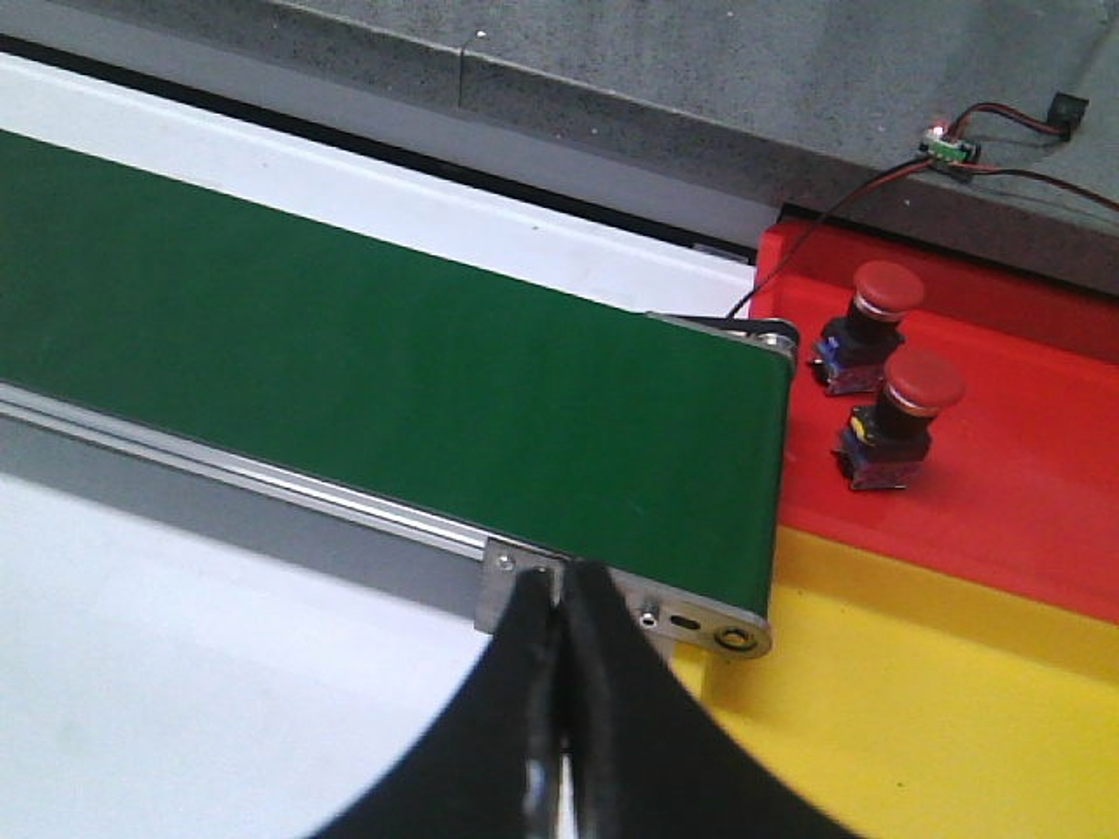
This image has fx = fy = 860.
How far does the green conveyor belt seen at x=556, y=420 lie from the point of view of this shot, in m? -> 0.38
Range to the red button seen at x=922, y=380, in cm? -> 41
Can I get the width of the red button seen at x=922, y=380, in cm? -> 4
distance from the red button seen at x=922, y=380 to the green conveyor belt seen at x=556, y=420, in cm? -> 18
